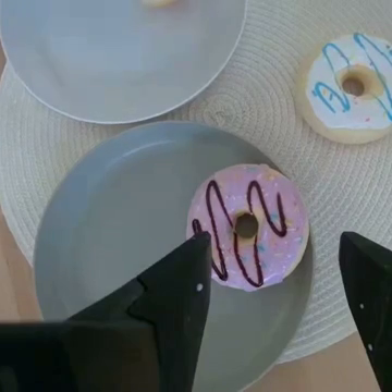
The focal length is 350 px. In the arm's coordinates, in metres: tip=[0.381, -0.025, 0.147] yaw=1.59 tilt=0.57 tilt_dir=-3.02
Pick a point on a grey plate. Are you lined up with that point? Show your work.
Grey plate: pixel (102, 240)
Spot straight below the gripper: (274, 261)
Gap right in the image: about -0.123 m
Gap up in the image: about 0.017 m
Image right, in the arm's axes = (cos(yaw), sin(yaw)) = (cos(1.59), sin(1.59)) = (-0.019, 1.000)
Image up, in the arm's axes = (-sin(yaw), cos(yaw)) = (-1.000, -0.019)
Move = gap right * image right + gap up * image up = -0.123 * (-0.019, 1.000) + 0.017 * (-1.000, -0.019) = (-0.015, -0.123) m
New position = tip + move = (0.381, -0.025) + (-0.015, -0.123) = (0.366, -0.148) m
Length of the move = sqrt((-0.015)^2 + (-0.123)^2) = 0.124 m
Lined up (within 0.02 m)? 0.124 >= 0.02, so no
